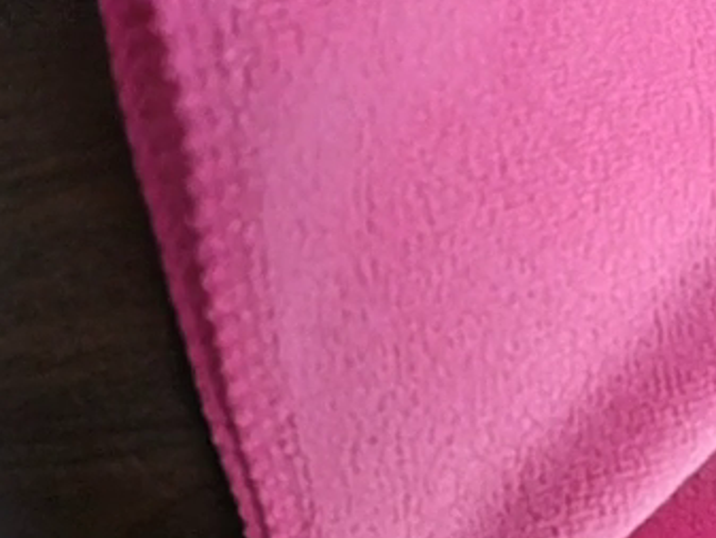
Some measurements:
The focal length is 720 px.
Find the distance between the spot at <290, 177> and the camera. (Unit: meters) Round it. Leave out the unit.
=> 0.08
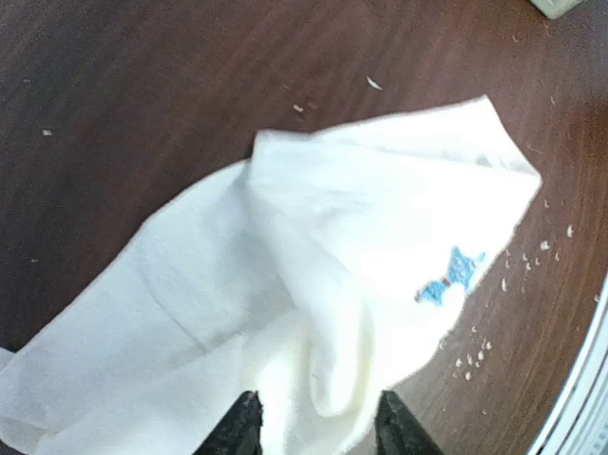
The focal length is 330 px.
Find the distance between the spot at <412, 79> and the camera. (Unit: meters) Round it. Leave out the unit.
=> 0.19
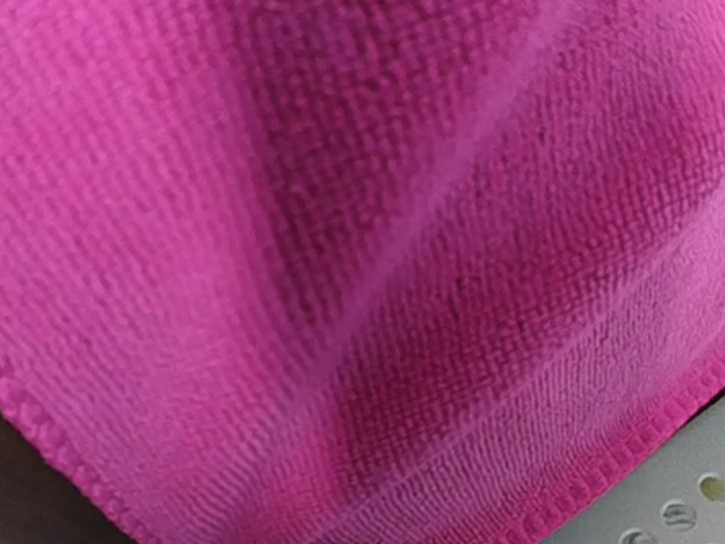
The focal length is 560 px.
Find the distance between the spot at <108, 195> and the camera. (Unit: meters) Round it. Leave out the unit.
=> 0.04
